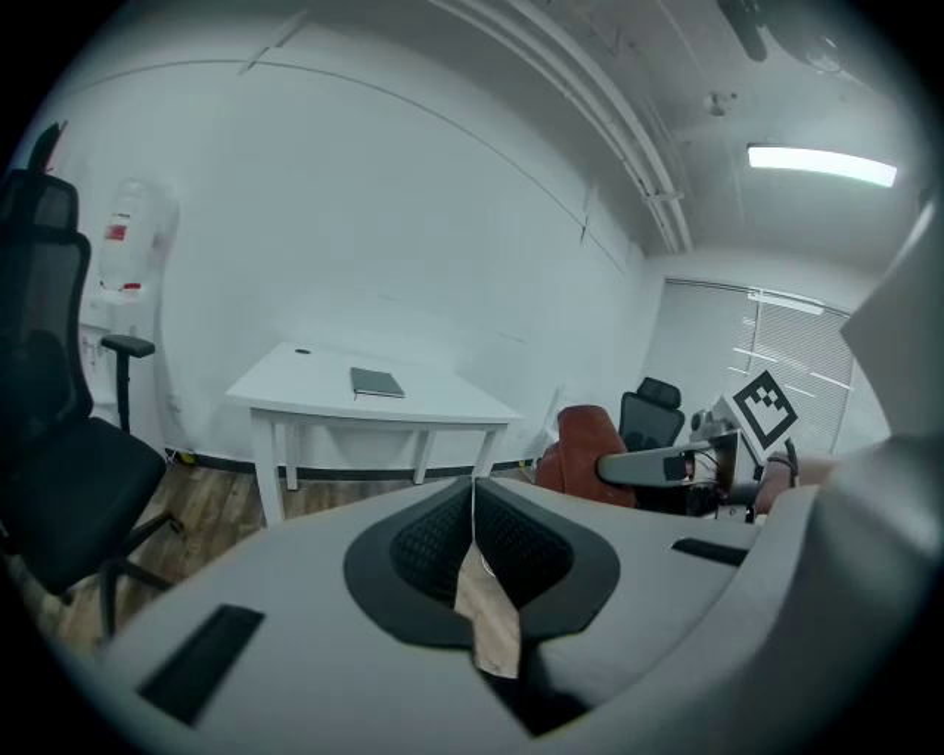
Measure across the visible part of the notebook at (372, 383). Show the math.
Real size ~ 16.2 cm
Opposite edges: (351, 383), (397, 383)
Size in the image = 397 - 351 = 46 px
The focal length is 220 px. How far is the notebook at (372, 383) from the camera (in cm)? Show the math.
Depth = focal length * real size / size in the image = 220 * 16.2 / 46 = 77.5 cm
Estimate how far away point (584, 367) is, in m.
2.29
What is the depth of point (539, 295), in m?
1.68
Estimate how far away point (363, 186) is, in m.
0.85
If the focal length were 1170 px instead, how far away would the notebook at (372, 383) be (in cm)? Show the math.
Depth = focal length * real size / size in the image = 1170 * 16.2 / 46 = 412.0 cm
